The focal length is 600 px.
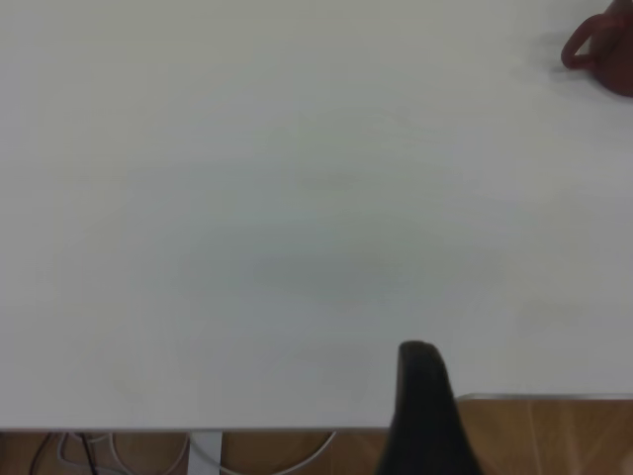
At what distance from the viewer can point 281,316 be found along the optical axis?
0.483m

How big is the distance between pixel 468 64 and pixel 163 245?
1.103ft

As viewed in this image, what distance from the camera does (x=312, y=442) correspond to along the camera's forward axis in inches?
49.85

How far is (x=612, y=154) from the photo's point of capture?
548mm

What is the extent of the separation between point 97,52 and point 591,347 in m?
0.518

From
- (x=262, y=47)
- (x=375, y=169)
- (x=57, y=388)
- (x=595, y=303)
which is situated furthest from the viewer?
(x=262, y=47)

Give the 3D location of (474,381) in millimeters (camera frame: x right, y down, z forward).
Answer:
(115, 104, 462)

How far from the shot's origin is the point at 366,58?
0.594 m

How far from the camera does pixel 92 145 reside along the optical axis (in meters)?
0.550

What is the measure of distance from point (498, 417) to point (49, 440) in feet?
3.072

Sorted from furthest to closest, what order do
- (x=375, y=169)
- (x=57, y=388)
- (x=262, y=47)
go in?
(x=262, y=47) > (x=375, y=169) > (x=57, y=388)

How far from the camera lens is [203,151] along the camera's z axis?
548mm

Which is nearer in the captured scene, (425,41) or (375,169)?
(375,169)

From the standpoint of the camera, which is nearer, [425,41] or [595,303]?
[595,303]

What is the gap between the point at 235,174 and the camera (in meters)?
0.538

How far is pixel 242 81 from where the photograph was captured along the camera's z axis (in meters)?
0.581

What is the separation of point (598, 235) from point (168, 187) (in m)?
0.370

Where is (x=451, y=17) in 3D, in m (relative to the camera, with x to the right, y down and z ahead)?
(0.130, -0.230, 0.618)

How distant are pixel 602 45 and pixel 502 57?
0.089 metres

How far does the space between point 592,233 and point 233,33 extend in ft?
1.265

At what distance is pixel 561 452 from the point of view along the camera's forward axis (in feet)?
4.107

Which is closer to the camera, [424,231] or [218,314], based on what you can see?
[218,314]

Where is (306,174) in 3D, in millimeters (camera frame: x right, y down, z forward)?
(-15, -63, 538)
